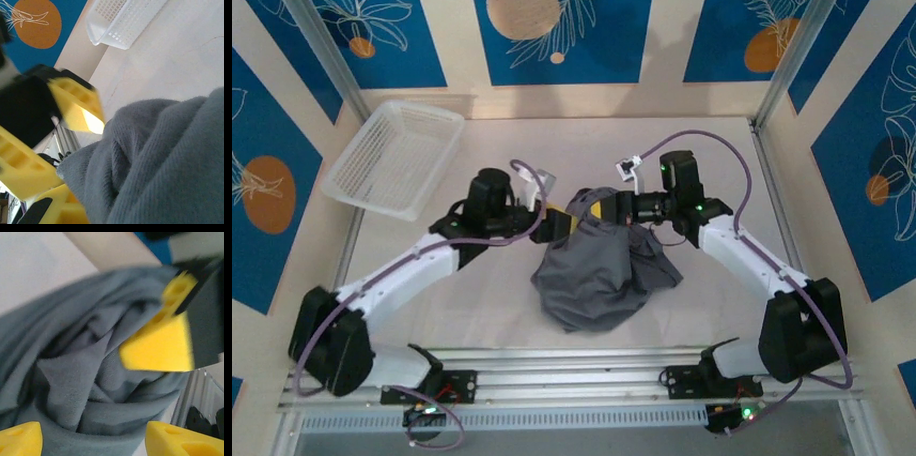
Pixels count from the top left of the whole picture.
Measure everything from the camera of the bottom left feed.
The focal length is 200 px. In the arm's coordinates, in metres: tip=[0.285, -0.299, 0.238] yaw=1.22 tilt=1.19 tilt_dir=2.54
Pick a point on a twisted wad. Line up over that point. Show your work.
Twisted wad: at (80, 387)
Where the gripper would land: (56, 452)
Offset right in the picture ≈ -0.003 m
Offset up in the picture ≈ 0.026 m
Picture right, in the arm's axes = (cos(yaw), sin(yaw)) = (cos(1.22), sin(1.22)) = (0.344, 0.939)
Picture up, in the arm's axes = (-sin(yaw), cos(yaw)) = (-0.939, 0.344)
Move = offset right * picture right + offset up * picture up = -0.003 * (0.344, 0.939) + 0.026 * (-0.939, 0.344) = (-0.025, 0.006) m
New position = tip + move = (0.285, -0.299) + (-0.025, 0.006) = (0.260, -0.293) m
Distance to move = sqrt((-0.025)^2 + 0.006^2) = 0.026 m
Lined up to begin with (within 0.02 m)? 0.026 >= 0.02, so no
